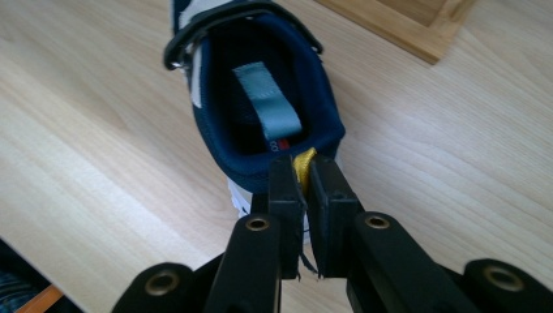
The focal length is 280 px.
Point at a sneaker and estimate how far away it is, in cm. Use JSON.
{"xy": [244, 51], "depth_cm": 17.4}
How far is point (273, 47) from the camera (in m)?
0.17
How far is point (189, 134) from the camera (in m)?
0.23
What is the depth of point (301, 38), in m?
0.14
